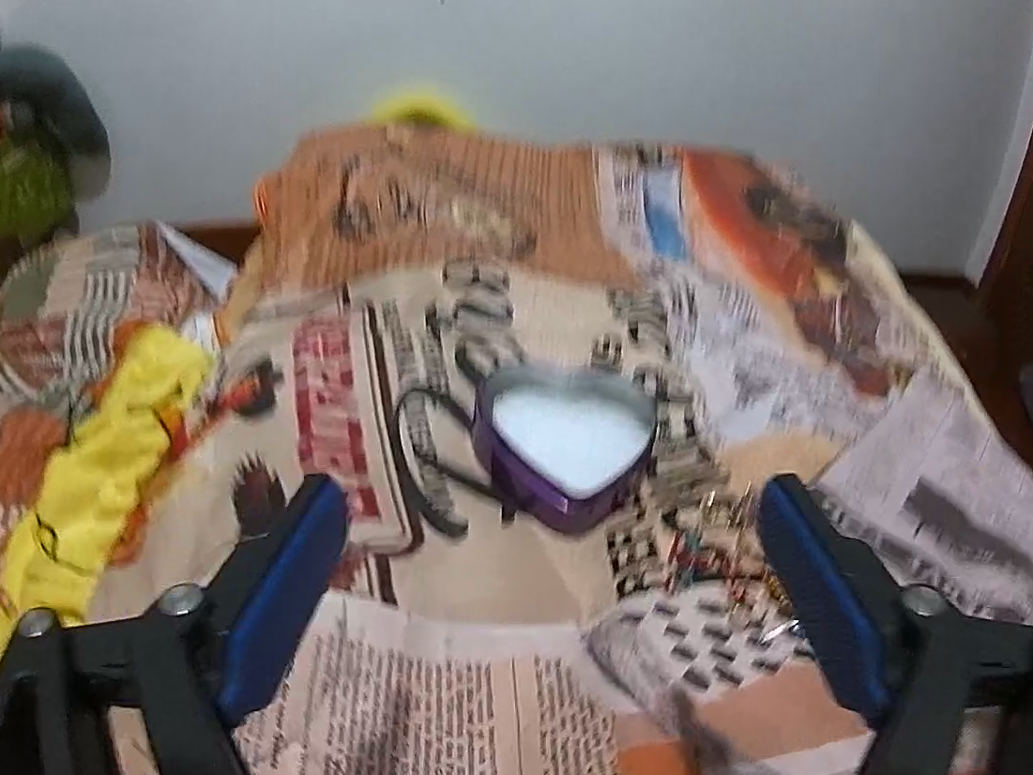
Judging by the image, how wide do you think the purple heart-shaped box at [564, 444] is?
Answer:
9.5 cm
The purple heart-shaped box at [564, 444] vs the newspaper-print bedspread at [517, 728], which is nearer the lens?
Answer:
the newspaper-print bedspread
